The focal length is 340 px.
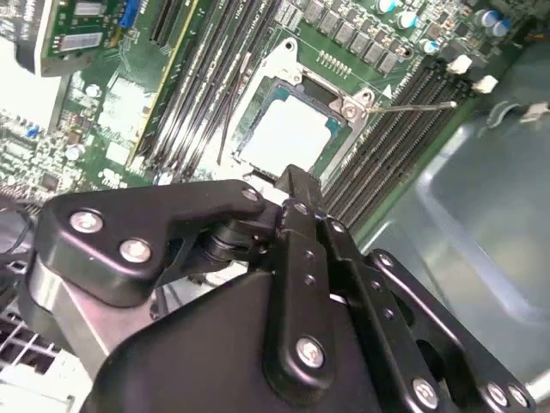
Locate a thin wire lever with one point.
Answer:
[420, 107]

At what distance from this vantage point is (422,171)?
236 millimetres

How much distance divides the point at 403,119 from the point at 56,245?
0.207 m

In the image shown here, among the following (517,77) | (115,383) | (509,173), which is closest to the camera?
(115,383)

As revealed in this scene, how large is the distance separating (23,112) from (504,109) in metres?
0.290

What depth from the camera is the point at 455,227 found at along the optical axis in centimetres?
18.8

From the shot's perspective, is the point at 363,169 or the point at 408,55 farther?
the point at 363,169

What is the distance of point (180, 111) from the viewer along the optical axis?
21.6cm

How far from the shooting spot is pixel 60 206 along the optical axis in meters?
0.068

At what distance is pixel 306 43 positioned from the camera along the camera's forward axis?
0.198m

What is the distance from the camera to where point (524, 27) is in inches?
7.61

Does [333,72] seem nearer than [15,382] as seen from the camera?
Yes

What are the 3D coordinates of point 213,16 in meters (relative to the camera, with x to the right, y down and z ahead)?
(-0.034, -0.106, 0.190)

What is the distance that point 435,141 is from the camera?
0.739 feet

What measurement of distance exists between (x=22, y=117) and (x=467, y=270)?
10.86 inches

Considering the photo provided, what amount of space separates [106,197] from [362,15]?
17.8 centimetres

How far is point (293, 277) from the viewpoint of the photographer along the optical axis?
8.0cm

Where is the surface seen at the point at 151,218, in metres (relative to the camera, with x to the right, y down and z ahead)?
(-0.029, 0.003, 0.080)
